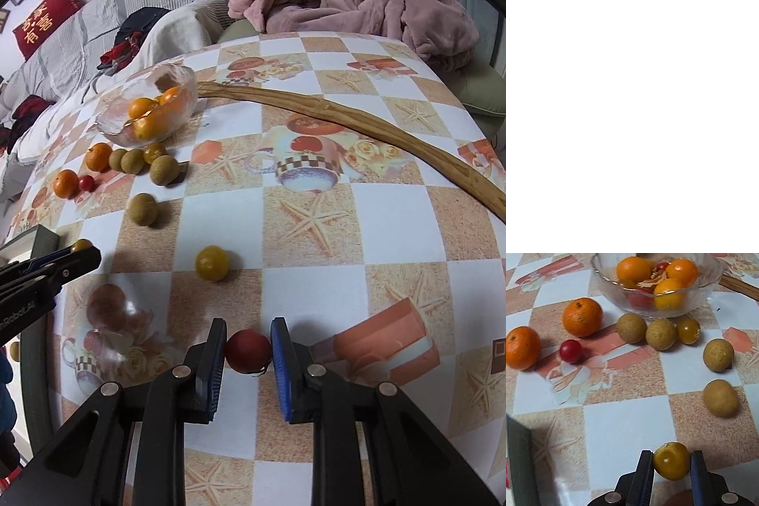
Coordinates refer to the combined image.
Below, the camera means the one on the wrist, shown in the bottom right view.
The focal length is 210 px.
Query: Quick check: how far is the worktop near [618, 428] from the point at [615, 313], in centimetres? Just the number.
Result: 11.9
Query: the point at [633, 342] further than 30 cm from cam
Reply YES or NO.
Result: NO
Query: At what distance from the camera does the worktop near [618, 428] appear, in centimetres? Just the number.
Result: 15.5
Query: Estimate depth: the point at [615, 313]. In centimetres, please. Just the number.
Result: 21.3
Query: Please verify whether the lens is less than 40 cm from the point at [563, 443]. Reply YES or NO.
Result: YES
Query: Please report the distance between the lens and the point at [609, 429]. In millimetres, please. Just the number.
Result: 154
